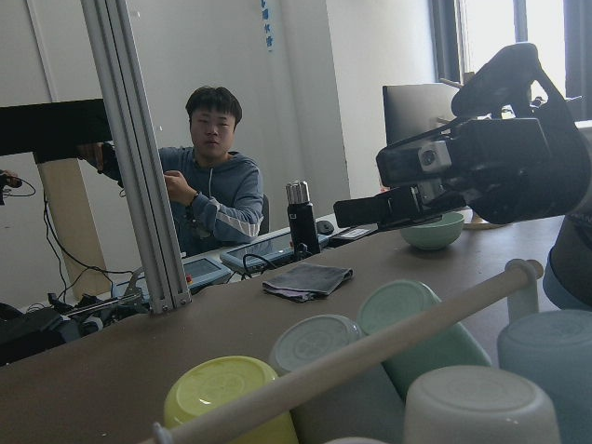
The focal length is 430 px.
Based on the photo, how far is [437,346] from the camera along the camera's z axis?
241 mm

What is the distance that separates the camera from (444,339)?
24.3 centimetres

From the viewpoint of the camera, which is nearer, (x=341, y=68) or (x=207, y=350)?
(x=207, y=350)

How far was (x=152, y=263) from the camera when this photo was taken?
73.3cm

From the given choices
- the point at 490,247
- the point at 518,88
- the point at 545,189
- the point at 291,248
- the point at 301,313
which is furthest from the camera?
the point at 291,248

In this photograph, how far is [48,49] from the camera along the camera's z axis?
2.246m

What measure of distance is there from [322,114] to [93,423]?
236.4cm

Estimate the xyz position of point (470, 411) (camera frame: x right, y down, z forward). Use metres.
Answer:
(0.068, 0.074, 0.167)

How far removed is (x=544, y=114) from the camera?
0.954 feet

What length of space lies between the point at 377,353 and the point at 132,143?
1.985 ft

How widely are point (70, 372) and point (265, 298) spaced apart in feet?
1.013

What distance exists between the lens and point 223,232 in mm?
1527

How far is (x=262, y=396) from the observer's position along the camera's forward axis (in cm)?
17.6

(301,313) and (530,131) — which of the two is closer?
(530,131)

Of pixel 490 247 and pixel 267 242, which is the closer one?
pixel 490 247

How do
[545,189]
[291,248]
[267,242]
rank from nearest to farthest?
1. [545,189]
2. [291,248]
3. [267,242]

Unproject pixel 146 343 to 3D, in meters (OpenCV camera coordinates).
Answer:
(-0.221, 0.181, 0.639)

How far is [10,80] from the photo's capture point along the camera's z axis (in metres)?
2.168

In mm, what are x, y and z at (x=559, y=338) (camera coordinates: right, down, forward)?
(128, 56, 208)

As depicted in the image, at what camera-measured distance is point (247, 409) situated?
0.558ft

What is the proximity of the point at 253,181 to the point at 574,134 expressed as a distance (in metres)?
1.569

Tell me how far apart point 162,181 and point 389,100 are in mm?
625

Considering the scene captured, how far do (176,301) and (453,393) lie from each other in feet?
2.108
